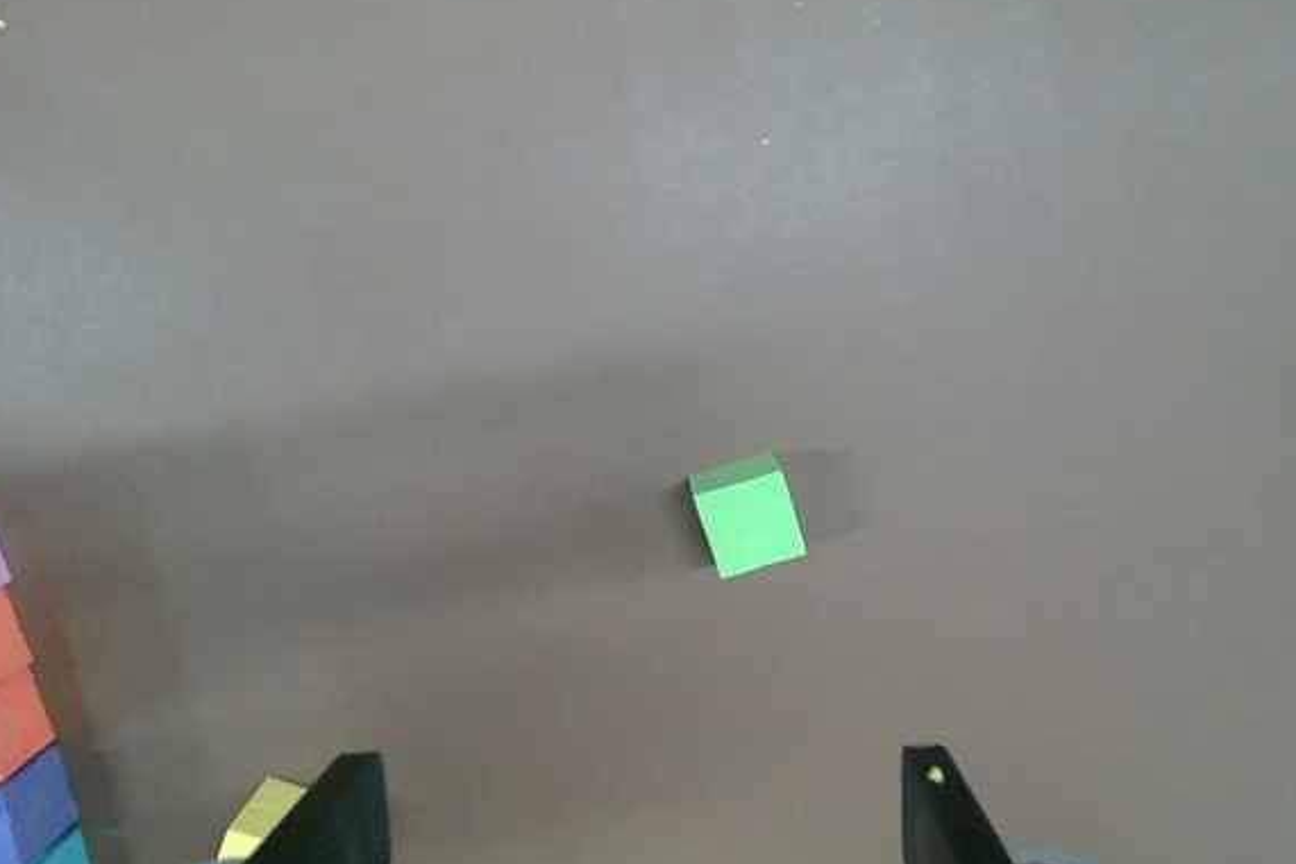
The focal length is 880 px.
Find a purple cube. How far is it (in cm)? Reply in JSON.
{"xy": [21, 812], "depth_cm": 60.1}
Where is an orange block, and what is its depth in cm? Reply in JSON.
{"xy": [10, 720], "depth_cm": 60.3}
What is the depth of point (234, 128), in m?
0.560
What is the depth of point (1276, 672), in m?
0.667
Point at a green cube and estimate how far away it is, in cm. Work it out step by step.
Location: (741, 500)
Endpoints: (732, 465), (762, 565)
Span in pixels = sqrt((762 - 732)^2 + (565 - 465)^2) = 104 px
True span: about 7.0 cm
Depth = focal length * true span / span in pixels = 880 * 7.0 / 104 = 59.2 cm
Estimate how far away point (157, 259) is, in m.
0.575
